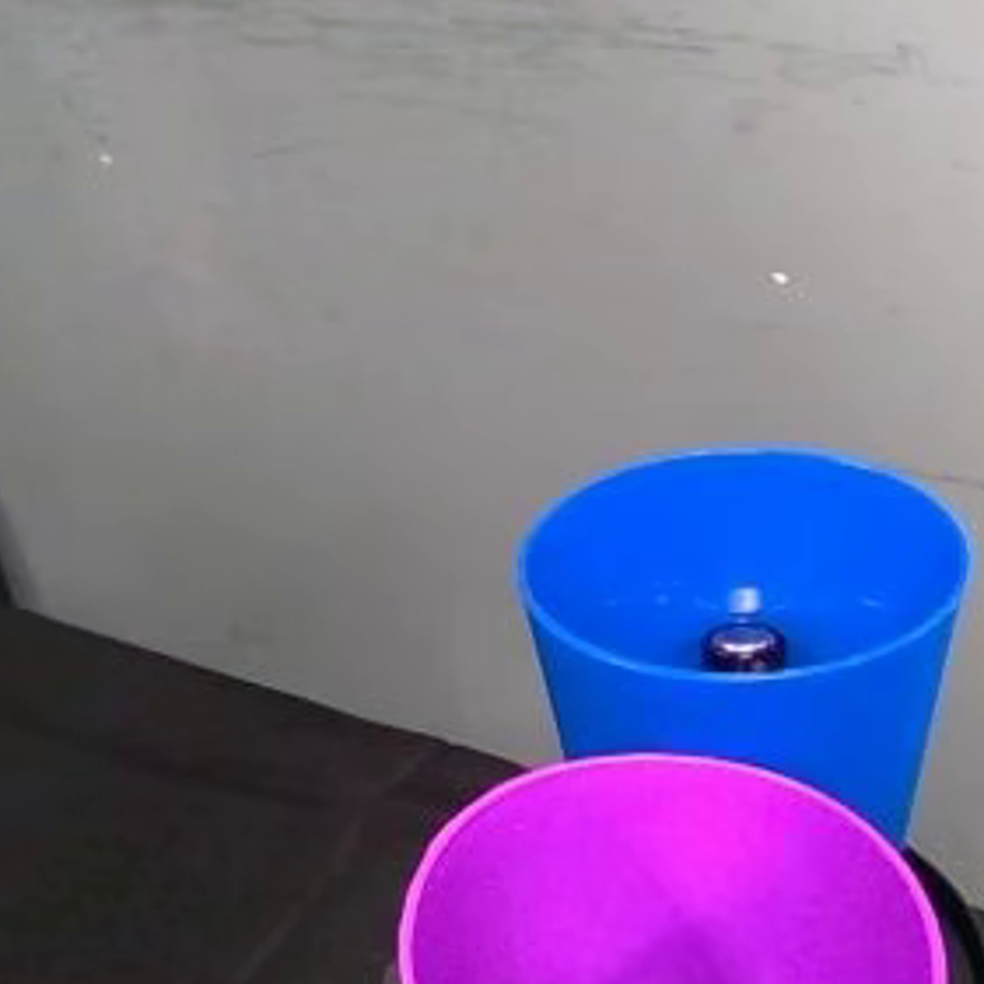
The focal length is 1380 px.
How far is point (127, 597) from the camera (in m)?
1.012
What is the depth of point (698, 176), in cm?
61.9
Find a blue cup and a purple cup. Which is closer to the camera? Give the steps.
Blue cup: at (828, 555), depth ≈ 21.9 cm
Purple cup: at (674, 964), depth ≈ 15.7 cm
Compare the depths: 15.7 < 21.9
Answer: purple cup
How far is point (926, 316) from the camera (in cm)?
60.3
